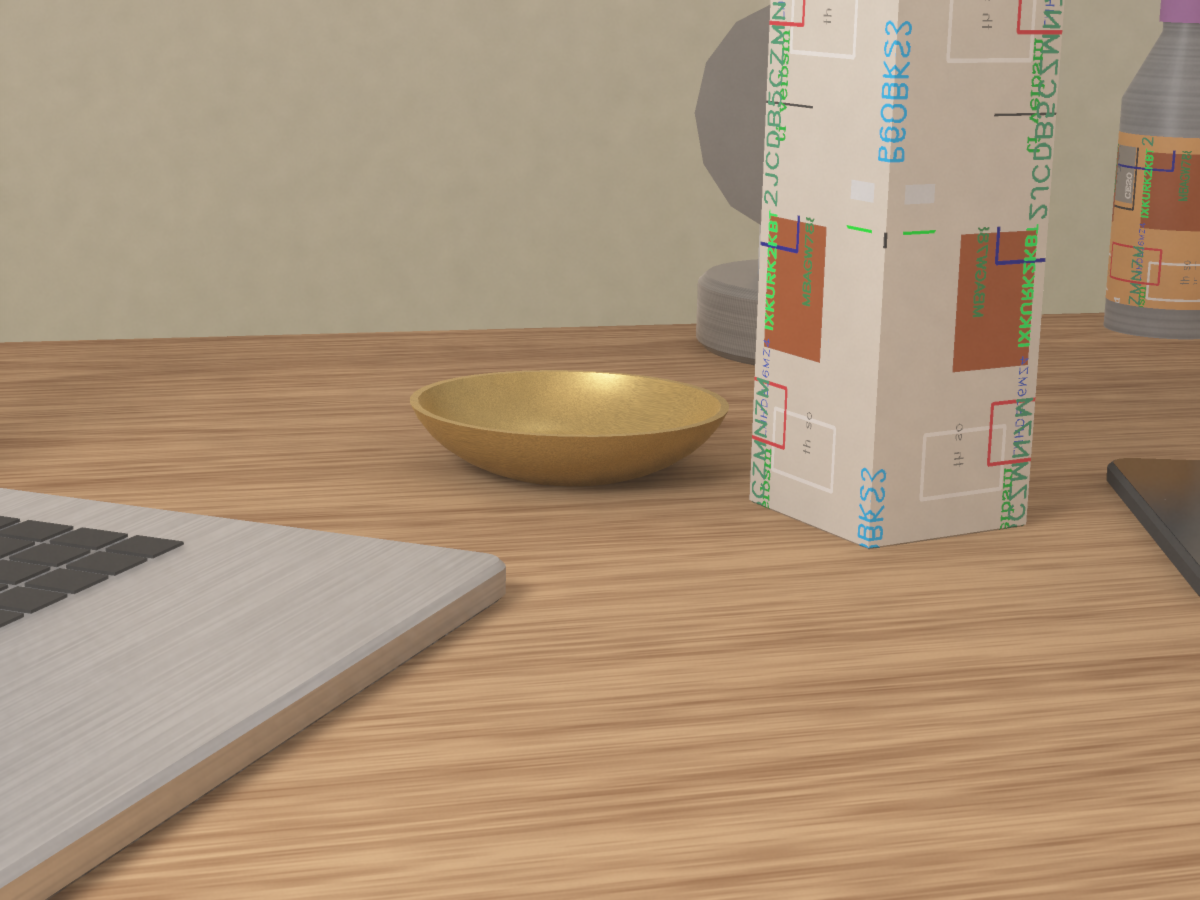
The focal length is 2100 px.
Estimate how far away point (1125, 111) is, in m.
1.063
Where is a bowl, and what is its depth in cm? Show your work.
Pixel: (569, 414)
Edge pixels: (426, 428), (716, 428)
Span in the image = 716 - 426 = 290 px
Real span: about 10.1 cm
Depth = focal length * real span / span in the image = 2100 * 10.1 / 290 = 73.1 cm
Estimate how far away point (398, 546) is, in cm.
61.6
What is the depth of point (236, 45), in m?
3.278
